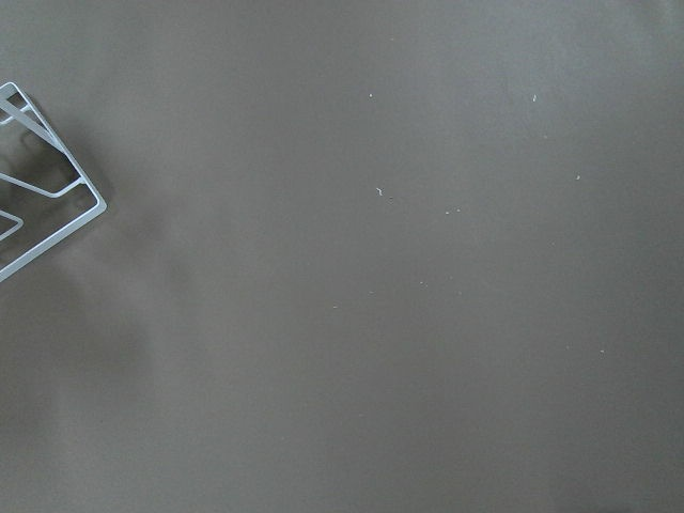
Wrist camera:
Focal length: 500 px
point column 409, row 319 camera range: 0.411 m
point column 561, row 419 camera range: 0.405 m
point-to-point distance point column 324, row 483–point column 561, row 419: 0.199 m
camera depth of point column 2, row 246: 0.400 m
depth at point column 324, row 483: 0.388 m
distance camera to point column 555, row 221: 0.430 m
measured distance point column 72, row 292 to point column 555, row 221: 0.407 m
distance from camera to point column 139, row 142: 0.422 m
